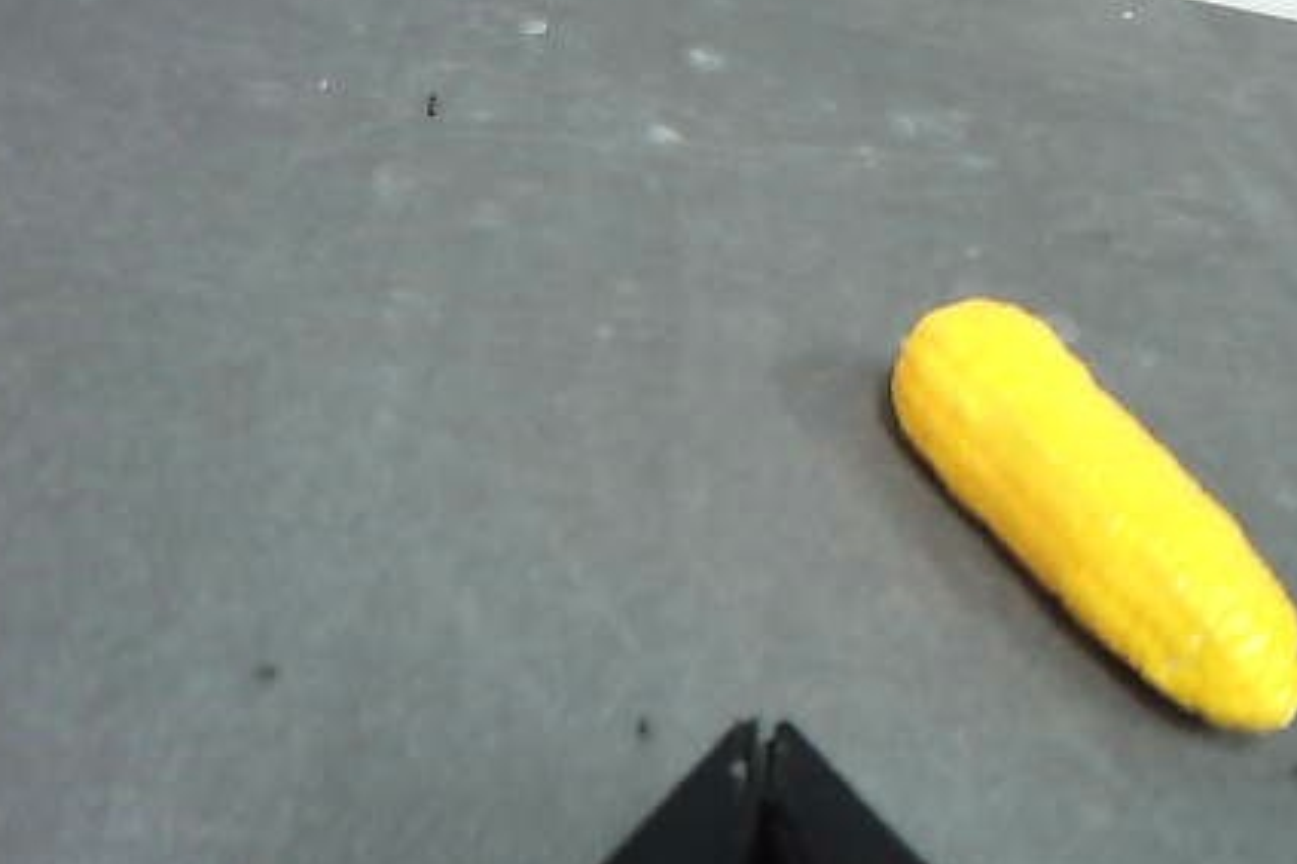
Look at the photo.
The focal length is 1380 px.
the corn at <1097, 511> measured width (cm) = 4.5
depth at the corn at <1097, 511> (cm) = 31.0
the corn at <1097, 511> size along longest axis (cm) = 13.3
